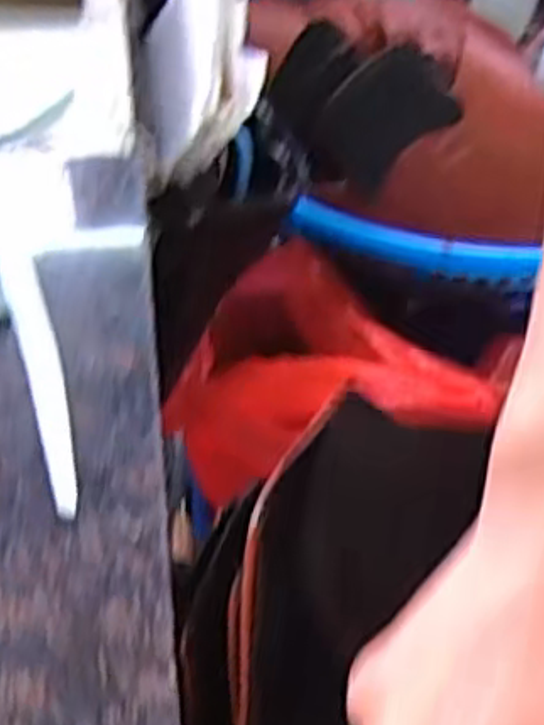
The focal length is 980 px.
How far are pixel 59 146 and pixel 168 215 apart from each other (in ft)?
0.221

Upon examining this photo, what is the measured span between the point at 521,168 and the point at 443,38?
122 millimetres

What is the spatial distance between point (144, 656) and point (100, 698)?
0.058ft

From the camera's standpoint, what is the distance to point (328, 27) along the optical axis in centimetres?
78.7

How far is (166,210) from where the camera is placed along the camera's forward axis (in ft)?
1.586

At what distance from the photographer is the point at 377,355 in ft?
2.281

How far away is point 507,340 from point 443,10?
26.1 centimetres

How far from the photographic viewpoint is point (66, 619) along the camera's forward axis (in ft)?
0.946

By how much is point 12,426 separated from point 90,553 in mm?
57

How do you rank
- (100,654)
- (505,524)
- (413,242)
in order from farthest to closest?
(413,242) → (100,654) → (505,524)

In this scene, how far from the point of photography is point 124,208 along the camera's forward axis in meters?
0.397

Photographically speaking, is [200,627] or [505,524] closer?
[505,524]

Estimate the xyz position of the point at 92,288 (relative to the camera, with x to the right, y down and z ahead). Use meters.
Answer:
(-0.069, -0.028, 0.372)

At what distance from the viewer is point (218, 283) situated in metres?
0.564

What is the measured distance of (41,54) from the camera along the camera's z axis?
19.12 inches

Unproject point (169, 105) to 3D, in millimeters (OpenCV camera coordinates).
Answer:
(-51, -126, 493)

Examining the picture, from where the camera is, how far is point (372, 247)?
0.703m

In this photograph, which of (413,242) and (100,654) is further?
(413,242)

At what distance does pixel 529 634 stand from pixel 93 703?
0.412 ft

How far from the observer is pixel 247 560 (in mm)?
293

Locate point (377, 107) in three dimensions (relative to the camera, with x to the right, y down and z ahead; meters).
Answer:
(0.072, -0.176, 0.708)

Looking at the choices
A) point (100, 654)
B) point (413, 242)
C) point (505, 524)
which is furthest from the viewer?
point (413, 242)
